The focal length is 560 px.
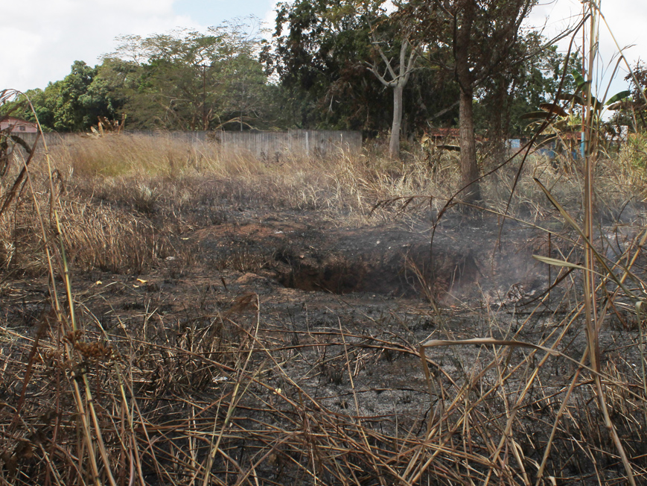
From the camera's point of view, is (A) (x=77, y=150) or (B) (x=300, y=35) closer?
(A) (x=77, y=150)

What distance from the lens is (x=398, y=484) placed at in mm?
1060

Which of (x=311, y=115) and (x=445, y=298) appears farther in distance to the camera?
(x=311, y=115)

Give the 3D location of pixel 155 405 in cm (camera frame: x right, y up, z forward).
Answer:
(-51, -50, 177)

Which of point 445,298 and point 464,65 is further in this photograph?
point 464,65

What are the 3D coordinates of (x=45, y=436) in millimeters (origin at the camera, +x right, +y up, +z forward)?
(-539, -377, 1133)

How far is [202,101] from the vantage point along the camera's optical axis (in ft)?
88.4

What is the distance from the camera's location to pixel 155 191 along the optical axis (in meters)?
7.20

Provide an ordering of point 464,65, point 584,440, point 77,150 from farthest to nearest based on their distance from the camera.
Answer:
point 77,150, point 464,65, point 584,440

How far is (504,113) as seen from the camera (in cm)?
726

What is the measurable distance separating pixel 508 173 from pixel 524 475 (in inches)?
239

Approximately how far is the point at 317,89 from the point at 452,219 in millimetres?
14672

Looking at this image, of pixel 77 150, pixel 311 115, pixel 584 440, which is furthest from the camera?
pixel 311 115

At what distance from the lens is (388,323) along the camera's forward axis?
8.49 ft

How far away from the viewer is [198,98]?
27158 millimetres

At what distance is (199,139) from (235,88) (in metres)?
14.0

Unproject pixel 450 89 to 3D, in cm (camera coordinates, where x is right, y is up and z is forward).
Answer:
(395, 475, 1720)

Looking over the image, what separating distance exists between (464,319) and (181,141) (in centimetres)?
1081

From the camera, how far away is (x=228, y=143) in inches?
579

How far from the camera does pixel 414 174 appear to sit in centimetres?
731

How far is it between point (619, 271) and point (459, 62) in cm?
336

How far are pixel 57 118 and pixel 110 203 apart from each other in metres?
36.1

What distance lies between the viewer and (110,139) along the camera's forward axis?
35.9 feet
